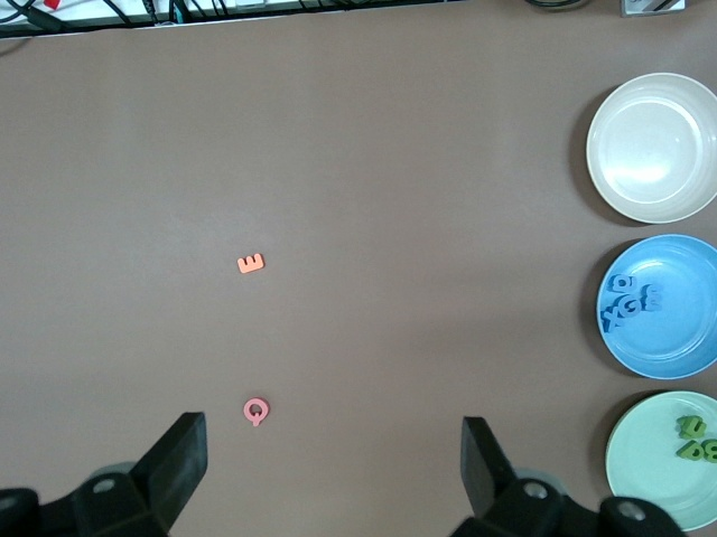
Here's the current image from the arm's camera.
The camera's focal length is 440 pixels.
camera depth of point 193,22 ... 58 centimeters
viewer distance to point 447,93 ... 59 centimeters
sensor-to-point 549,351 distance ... 61 centimeters
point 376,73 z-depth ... 58 centimeters
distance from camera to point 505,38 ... 59 centimeters
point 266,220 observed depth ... 59 centimeters
